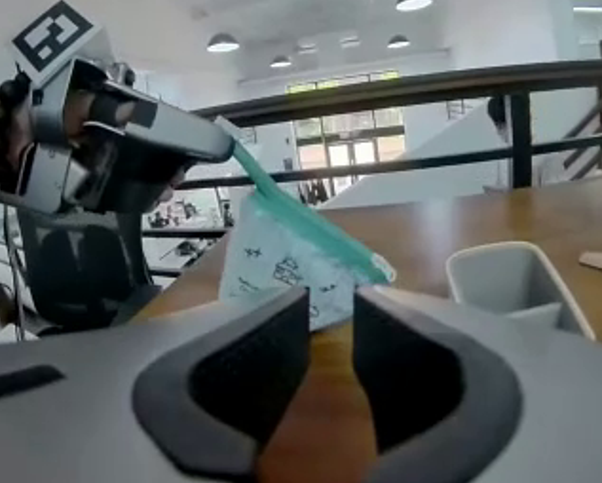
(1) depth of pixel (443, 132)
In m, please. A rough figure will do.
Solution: 1.9 m from the camera.
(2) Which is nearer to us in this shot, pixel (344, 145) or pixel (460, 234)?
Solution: Pixel (460, 234) is closer.
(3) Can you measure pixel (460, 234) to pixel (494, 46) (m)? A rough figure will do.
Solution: My estimate is 4.8 m.
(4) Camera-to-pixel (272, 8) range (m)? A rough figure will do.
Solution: Approximately 4.4 m.
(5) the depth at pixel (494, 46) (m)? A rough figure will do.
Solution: Close to 3.1 m.
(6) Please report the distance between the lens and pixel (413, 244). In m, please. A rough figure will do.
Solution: It's 0.5 m away.
